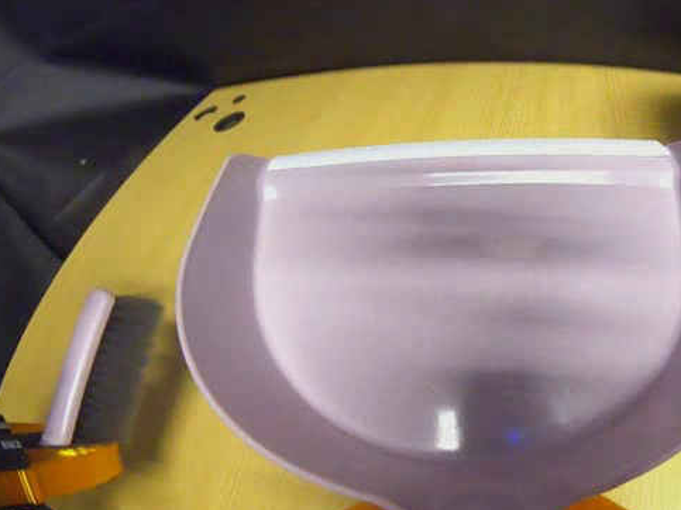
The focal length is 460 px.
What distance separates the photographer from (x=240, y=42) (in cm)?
61.8

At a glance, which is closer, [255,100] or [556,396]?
[556,396]

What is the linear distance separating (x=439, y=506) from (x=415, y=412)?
4.5 cm

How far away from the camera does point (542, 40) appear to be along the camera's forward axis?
1.522 ft

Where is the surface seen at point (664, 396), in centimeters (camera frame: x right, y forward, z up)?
(10.0, 10.9, -5.2)

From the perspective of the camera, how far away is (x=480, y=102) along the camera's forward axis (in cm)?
47.7

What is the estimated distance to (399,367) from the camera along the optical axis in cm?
15.7

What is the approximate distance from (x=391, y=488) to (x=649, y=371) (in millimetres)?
98

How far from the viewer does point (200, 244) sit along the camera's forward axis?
0.559 feet

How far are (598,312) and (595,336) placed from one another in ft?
0.03

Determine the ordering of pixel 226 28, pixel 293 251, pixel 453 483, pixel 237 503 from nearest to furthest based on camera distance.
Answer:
pixel 453 483 < pixel 293 251 < pixel 237 503 < pixel 226 28

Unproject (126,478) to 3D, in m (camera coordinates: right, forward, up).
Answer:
(-0.201, 0.308, -0.200)

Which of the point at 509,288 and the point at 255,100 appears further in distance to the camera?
the point at 255,100

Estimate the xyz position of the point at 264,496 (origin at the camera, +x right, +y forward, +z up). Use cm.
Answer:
(-6.5, 26.4, -18.0)

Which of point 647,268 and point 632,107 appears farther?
point 632,107

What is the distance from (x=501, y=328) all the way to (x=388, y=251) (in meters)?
0.06

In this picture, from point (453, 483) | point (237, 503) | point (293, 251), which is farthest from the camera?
point (237, 503)

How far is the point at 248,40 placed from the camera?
2.003 feet

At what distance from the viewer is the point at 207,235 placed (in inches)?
6.86

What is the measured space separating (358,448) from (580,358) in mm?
85

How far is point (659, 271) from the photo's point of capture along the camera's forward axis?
0.13 meters

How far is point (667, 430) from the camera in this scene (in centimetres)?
9.4

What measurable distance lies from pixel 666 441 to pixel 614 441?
2.1cm
